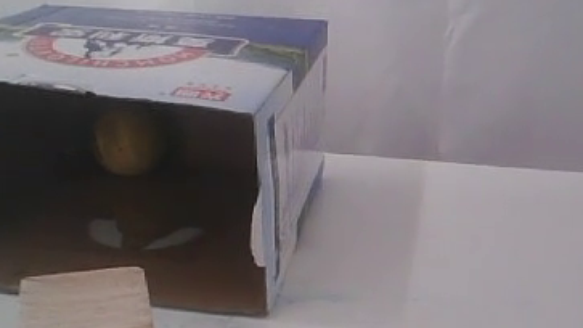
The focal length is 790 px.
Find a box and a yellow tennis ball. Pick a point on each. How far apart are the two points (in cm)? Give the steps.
Box: pixel (55, 137), depth ≈ 64.0 cm
Yellow tennis ball: pixel (129, 132), depth ≈ 62.3 cm
Offset in the image plane ≈ 6.3 cm
Depth offset = 64.0 - 62.3 = 1.7 cm
Distance = √(offset in the image plane² + depth offset²) = √(6.3² + 1.7²) = 6.5 cm
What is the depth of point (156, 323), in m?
0.482
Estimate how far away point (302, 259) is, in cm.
55.7
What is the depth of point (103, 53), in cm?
51.6
